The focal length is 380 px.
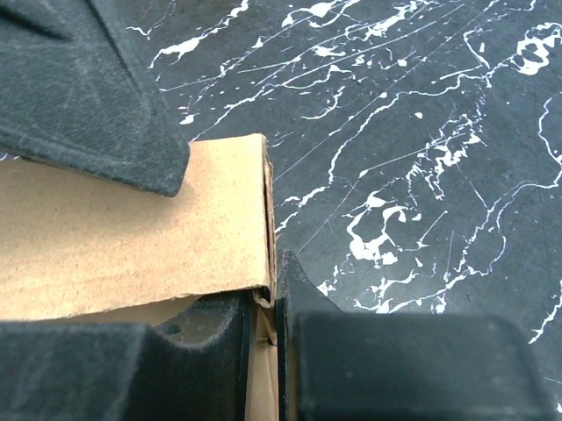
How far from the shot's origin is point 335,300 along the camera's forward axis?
185 mm

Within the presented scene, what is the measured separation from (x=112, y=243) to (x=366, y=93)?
204mm

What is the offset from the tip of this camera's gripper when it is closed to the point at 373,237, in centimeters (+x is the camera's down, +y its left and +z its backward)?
(-0.5, -5.4, -5.2)

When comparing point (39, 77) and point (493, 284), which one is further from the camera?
point (493, 284)

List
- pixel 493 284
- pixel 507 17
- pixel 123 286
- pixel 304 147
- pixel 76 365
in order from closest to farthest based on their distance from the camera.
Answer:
pixel 76 365 → pixel 123 286 → pixel 493 284 → pixel 304 147 → pixel 507 17

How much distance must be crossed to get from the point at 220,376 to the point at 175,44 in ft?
0.863

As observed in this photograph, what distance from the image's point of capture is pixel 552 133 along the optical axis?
0.237 m

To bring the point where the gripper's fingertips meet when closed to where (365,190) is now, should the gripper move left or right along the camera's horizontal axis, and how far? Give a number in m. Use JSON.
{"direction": "right", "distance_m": 0.053}

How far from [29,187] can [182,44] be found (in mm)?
204

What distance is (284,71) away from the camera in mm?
260

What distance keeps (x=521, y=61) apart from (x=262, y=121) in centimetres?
19.4

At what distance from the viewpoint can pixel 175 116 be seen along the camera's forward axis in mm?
240

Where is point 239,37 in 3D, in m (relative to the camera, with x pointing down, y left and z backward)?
(-0.125, 0.030, -0.276)

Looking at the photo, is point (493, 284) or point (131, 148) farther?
point (493, 284)

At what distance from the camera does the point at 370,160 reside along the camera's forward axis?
0.225 metres

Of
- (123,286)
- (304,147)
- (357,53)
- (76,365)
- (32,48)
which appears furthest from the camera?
(357,53)

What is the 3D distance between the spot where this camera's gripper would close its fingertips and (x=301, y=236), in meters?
0.054

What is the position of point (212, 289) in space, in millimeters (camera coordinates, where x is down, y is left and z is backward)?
(19, 16, -91)

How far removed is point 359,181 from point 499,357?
0.191m

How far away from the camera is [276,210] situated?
208 millimetres

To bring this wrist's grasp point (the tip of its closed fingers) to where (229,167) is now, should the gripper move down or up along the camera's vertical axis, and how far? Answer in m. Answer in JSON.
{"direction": "up", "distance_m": 0.031}

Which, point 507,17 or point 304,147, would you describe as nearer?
point 304,147

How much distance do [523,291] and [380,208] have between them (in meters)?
0.082

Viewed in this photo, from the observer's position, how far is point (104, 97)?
2.96 inches

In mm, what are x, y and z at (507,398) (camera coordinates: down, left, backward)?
(15, -18, -29)

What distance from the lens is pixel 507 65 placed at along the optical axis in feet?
0.876

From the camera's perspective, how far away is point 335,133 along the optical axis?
234mm
